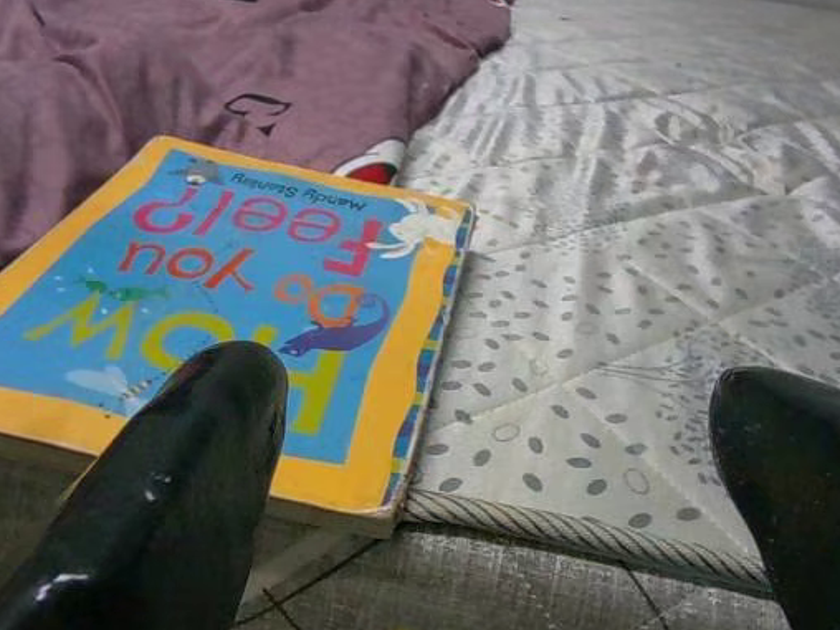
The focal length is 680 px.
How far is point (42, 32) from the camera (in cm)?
34.8
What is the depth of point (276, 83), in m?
0.47
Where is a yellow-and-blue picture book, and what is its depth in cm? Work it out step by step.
Position in the image: (210, 310)
Endpoints: (7, 266), (437, 367)
Apparent size = √((437 − 7)² + (367 − 266)²) = 442 px
Physical size ≈ 17.0 cm
Depth = focal length × physical size ÷ apparent size = 680 × 17.0 ÷ 442 = 26.2 cm
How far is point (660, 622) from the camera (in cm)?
21.1
